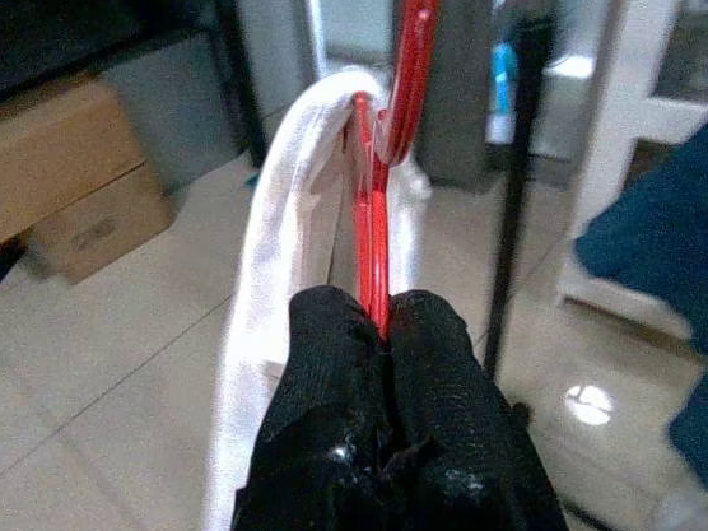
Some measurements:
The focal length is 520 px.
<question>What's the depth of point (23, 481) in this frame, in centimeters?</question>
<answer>Somewhere near 89.8 cm.</answer>
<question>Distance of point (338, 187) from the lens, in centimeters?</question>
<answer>It's roughly 14.7 cm from the lens.</answer>
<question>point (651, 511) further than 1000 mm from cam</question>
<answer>No.</answer>
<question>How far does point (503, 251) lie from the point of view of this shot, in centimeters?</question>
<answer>Looks like 49.4 cm.</answer>
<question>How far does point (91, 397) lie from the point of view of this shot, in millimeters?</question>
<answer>Approximately 1019 mm.</answer>
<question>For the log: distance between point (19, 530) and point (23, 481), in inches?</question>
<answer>Around 3.4 in, point to point.</answer>
